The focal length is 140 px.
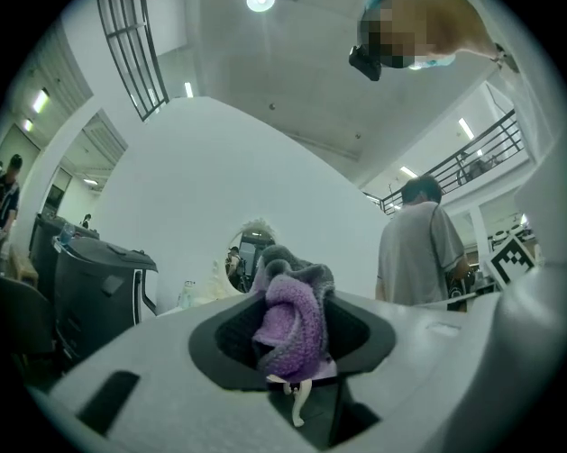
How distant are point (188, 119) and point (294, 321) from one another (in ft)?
8.181

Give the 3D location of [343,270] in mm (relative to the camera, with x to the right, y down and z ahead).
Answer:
(614, 452, 1284)

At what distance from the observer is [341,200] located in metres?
1.539

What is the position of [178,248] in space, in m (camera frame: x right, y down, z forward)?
(-0.899, 0.184, 0.992)

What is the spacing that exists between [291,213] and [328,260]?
0.589 meters

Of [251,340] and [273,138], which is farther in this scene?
[273,138]

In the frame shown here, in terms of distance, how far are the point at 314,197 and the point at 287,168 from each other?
45.5cm

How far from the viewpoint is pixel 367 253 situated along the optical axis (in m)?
1.411

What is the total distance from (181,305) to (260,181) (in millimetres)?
1306

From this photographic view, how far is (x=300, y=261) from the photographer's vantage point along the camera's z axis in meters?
0.106

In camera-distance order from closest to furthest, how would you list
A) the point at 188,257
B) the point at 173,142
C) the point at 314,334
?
1. the point at 314,334
2. the point at 188,257
3. the point at 173,142

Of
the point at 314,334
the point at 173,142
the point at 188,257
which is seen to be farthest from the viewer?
the point at 173,142

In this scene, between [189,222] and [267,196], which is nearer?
[189,222]

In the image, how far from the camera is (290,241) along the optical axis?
124.3cm

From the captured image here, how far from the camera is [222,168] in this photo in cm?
130.0

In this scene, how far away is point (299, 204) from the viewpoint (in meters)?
1.380

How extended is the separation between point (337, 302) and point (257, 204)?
1259 mm

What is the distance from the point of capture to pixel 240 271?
111.5 cm

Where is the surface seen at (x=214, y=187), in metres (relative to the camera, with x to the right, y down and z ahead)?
(-0.667, -0.377, 1.224)

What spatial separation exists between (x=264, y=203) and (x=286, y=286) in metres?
1.254

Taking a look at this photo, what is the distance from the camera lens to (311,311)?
0.074 meters

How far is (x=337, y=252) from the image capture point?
1323 mm

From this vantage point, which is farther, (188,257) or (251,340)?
(188,257)
